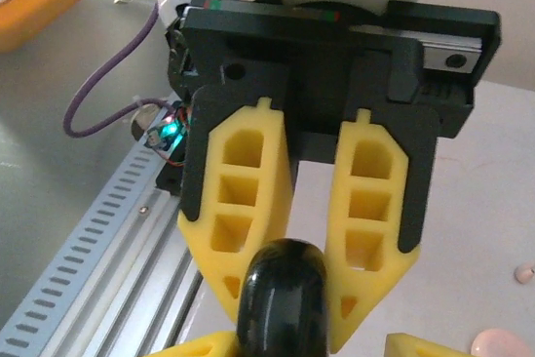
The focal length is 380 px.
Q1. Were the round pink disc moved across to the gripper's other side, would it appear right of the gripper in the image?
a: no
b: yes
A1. a

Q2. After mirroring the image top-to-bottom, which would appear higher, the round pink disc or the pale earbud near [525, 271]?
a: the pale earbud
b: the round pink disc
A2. b

